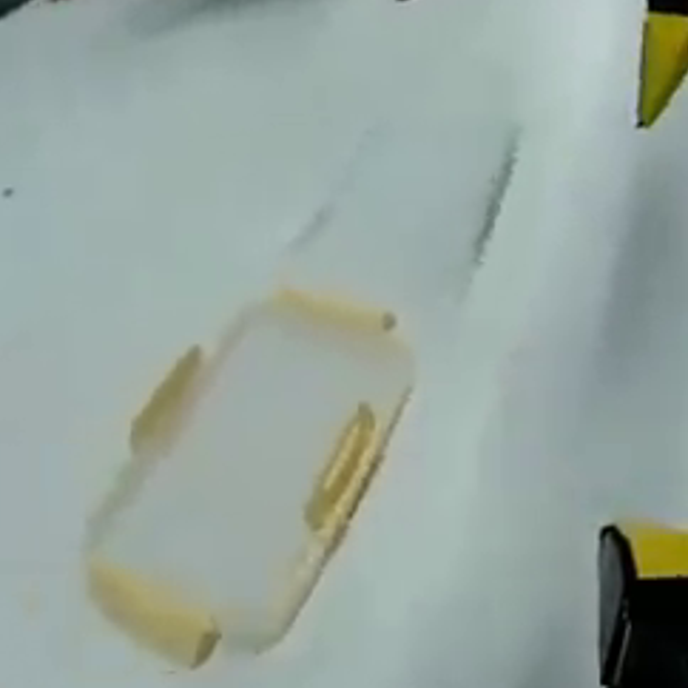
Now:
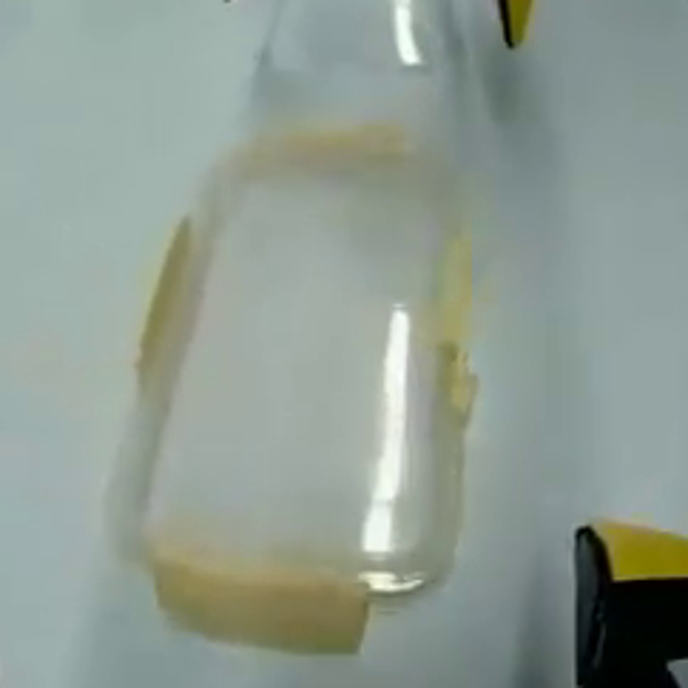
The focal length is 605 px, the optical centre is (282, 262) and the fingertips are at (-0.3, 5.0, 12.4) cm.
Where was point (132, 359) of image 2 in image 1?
[128, 433]
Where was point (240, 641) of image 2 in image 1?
[147, 648]
